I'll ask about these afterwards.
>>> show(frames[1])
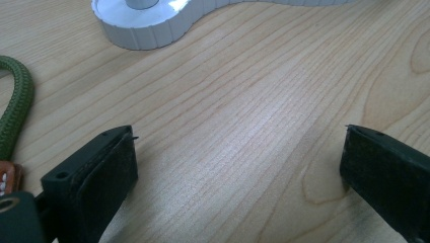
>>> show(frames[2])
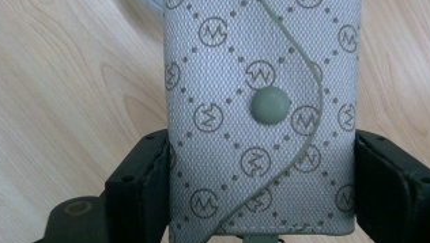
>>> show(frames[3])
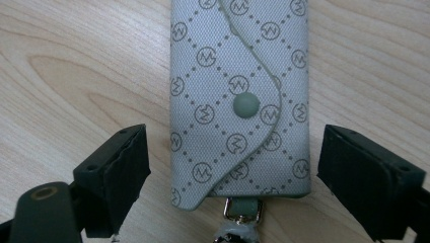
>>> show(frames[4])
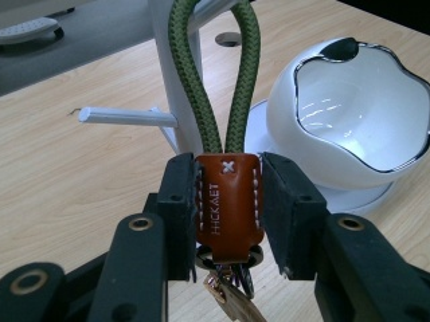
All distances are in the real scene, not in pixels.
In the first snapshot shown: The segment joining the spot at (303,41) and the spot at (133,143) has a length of 113 mm.
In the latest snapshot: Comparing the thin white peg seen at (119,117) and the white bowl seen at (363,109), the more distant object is the white bowl.
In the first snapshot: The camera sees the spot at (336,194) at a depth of 92 mm.
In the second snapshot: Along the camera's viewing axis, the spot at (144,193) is 65 mm out.
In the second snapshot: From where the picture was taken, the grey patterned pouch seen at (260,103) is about 73 mm away.
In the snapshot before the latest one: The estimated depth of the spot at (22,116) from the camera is 119 mm.
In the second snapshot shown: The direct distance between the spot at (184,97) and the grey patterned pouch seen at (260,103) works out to 19 mm.
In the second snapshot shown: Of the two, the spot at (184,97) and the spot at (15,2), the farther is the spot at (15,2).
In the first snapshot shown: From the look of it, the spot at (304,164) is 98 mm from the camera.
